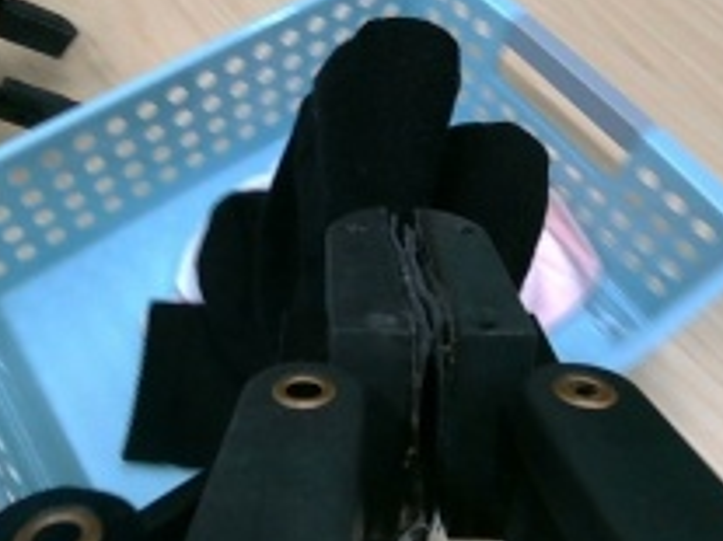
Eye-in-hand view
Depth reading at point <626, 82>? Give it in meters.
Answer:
0.432 meters
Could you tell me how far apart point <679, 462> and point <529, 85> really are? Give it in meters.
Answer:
0.389 meters
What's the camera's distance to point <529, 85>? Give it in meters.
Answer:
0.427 meters
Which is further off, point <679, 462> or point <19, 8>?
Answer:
point <19, 8>
